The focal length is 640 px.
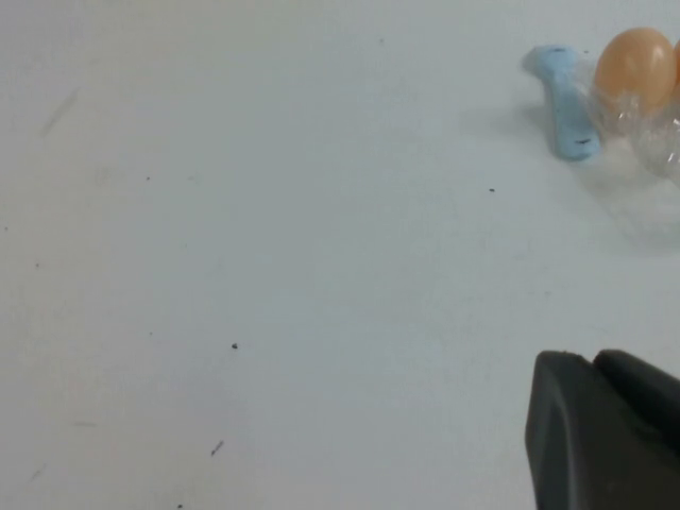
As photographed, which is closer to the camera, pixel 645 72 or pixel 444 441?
pixel 444 441

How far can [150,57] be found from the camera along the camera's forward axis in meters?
0.539

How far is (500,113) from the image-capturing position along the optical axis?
420 mm

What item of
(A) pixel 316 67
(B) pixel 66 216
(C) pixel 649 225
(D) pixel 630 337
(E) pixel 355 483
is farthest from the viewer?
(A) pixel 316 67

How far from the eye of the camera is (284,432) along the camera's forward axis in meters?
0.248

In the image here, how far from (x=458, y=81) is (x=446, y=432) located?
29.4 centimetres

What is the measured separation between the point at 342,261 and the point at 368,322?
0.044 metres

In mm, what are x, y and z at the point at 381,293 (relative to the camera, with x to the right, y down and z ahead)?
(19, 15, 302)

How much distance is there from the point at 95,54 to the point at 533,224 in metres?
0.408

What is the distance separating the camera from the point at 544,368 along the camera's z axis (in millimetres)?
112

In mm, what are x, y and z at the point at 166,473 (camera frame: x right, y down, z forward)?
(-65, 78, 240)

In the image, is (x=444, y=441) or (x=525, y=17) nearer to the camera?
(x=444, y=441)

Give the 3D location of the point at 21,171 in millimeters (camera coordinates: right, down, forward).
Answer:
(-204, -57, 415)

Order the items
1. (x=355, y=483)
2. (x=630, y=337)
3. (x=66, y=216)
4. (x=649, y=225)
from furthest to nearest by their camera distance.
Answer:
(x=66, y=216) > (x=649, y=225) > (x=630, y=337) > (x=355, y=483)

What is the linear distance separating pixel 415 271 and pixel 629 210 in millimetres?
116

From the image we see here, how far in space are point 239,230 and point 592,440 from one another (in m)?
0.285

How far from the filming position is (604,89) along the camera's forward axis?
1.226 feet

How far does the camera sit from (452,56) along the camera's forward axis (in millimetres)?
492

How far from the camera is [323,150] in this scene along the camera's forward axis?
406 millimetres

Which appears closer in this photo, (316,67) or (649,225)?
(649,225)

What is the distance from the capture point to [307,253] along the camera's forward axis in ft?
1.078

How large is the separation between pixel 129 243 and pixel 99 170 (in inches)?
3.39

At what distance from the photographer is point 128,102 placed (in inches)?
18.87
